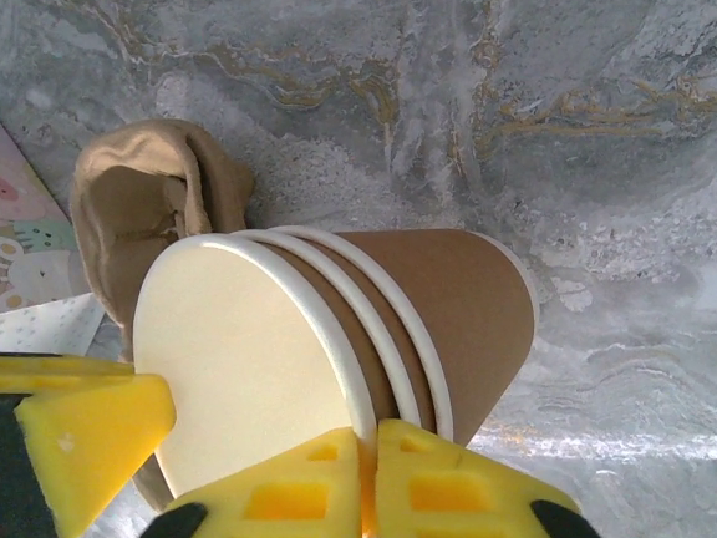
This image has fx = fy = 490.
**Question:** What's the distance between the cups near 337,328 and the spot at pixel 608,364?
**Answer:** About 15 cm apart.

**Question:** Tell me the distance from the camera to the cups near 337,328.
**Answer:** About 9 cm from the camera.

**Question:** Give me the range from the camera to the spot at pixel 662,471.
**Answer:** I'd estimate 19 cm.

